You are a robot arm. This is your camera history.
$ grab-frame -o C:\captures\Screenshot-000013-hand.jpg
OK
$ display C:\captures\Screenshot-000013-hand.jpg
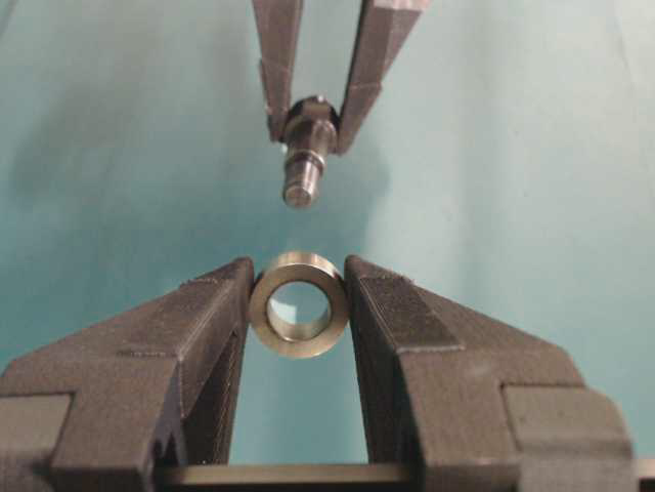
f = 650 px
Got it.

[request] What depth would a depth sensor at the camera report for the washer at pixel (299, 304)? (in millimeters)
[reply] Maybe 266 mm.
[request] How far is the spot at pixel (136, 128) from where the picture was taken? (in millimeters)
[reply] About 278 mm from the camera.
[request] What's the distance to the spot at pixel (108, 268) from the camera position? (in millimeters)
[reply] Depth: 260 mm.
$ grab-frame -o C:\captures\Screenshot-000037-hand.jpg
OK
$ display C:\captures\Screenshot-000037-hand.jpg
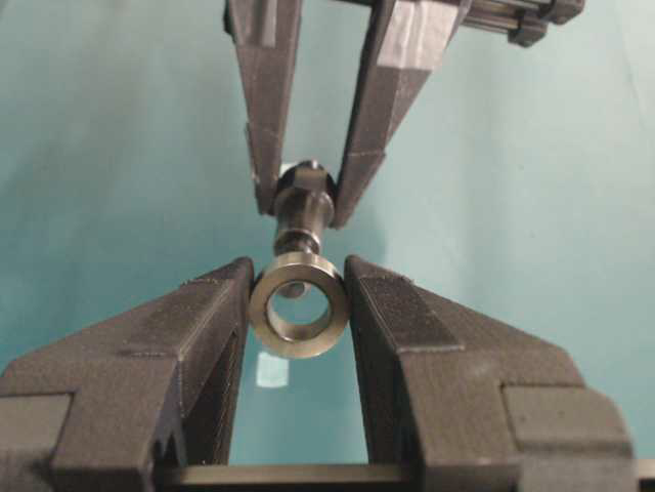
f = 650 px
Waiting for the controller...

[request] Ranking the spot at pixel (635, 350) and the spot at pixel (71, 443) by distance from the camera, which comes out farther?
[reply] The spot at pixel (635, 350) is further away.
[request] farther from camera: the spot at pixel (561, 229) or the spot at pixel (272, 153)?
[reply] The spot at pixel (561, 229) is further away.
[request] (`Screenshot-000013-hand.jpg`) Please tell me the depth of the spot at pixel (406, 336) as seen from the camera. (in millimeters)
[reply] Its depth is about 88 mm.
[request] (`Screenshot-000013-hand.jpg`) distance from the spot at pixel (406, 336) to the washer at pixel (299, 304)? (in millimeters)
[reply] It's about 180 mm.
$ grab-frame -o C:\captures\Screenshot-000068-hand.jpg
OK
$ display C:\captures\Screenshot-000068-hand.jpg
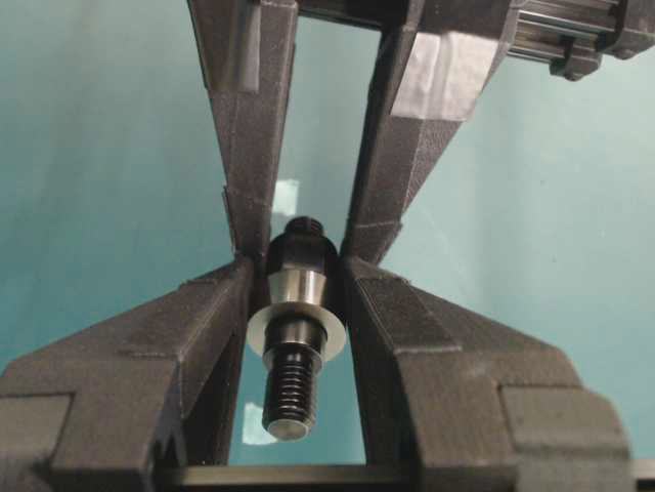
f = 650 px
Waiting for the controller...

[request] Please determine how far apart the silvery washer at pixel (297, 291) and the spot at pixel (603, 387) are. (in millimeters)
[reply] I get 166 mm.
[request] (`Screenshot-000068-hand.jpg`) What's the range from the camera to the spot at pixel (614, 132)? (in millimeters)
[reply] Roughly 278 mm from the viewpoint.
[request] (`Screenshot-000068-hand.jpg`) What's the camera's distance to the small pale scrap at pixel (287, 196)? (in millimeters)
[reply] It's 238 mm away.
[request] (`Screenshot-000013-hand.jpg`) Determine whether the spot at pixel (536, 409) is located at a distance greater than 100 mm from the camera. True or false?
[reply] False
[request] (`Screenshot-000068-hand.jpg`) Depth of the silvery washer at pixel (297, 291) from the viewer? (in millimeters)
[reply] 129 mm.
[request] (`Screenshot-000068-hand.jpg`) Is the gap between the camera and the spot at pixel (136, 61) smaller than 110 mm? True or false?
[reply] False
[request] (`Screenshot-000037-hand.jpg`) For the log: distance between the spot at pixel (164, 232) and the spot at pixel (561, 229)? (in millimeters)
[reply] About 169 mm, straight-line.
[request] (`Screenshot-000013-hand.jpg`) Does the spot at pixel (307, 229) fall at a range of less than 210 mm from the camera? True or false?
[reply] False
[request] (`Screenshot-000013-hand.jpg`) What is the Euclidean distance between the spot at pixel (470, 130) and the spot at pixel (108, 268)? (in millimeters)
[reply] Straight line: 175 mm.
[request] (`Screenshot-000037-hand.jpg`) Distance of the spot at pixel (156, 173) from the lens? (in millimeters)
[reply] About 260 mm.
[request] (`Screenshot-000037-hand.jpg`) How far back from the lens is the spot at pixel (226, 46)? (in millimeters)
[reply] 288 mm.
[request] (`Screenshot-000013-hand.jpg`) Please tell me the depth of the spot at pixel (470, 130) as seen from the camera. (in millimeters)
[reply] The spot at pixel (470, 130) sits about 307 mm away.
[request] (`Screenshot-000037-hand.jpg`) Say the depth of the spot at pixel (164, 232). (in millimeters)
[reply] It's about 253 mm away.
